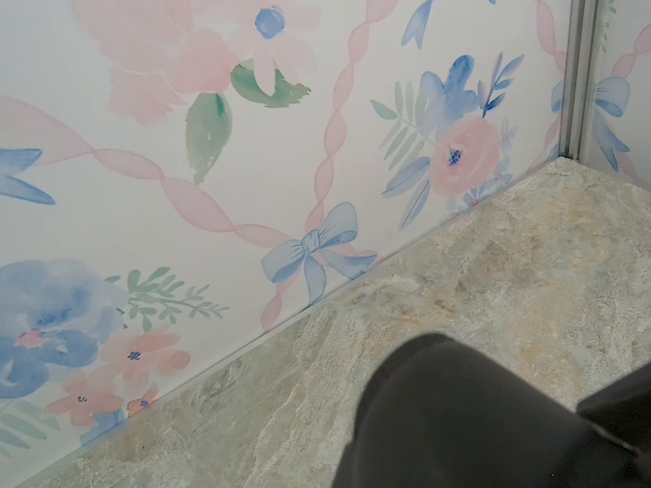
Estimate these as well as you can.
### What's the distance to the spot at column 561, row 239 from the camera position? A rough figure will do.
Roughly 55 cm

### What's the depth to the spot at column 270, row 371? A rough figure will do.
Roughly 53 cm

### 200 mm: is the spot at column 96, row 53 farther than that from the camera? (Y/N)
Y

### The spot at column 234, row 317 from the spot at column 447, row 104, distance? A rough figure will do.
Roughly 39 cm

